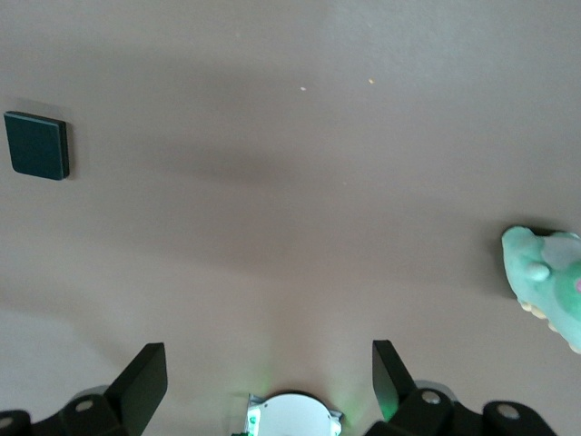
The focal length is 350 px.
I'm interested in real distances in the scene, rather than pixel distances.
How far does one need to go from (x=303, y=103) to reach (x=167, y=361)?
537 millimetres

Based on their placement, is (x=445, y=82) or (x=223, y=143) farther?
(x=223, y=143)

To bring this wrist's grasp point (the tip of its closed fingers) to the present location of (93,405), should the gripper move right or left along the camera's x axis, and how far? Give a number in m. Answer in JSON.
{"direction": "left", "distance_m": 0.048}

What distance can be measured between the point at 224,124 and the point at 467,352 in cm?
55.5

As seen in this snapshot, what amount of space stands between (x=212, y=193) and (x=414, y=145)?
11.24 inches

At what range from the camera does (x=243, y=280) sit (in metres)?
0.57

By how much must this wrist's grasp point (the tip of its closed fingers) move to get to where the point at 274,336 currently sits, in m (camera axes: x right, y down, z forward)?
(-0.021, 0.148, 0.458)

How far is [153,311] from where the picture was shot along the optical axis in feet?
2.02

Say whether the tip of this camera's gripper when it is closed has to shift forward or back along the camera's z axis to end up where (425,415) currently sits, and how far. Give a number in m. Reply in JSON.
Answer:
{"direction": "back", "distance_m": 0.068}

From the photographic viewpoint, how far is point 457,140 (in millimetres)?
454

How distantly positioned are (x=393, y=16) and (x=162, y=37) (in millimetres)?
274

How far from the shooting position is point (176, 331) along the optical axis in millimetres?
632

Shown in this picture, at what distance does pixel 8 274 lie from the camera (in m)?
0.60

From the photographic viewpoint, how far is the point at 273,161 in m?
0.48

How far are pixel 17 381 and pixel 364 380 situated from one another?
2.323ft

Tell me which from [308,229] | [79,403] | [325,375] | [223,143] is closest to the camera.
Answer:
[79,403]

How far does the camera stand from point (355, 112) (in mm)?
447

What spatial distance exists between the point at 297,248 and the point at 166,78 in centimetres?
29.5

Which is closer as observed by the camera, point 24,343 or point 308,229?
point 308,229

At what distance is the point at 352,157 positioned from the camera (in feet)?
1.55

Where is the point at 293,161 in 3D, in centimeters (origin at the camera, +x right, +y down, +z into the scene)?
(0.1, -7.9, 48.0)

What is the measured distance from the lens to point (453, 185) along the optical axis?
481 mm

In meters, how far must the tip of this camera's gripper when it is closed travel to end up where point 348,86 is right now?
0.36

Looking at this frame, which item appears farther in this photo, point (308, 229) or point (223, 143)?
point (308, 229)

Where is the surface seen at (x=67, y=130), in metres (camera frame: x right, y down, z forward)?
(-0.311, -0.123, 0.481)

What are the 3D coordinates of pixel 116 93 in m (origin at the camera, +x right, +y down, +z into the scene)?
(-0.230, -0.165, 0.455)

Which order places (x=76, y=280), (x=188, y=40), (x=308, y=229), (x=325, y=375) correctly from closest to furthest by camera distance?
(x=188, y=40)
(x=308, y=229)
(x=76, y=280)
(x=325, y=375)
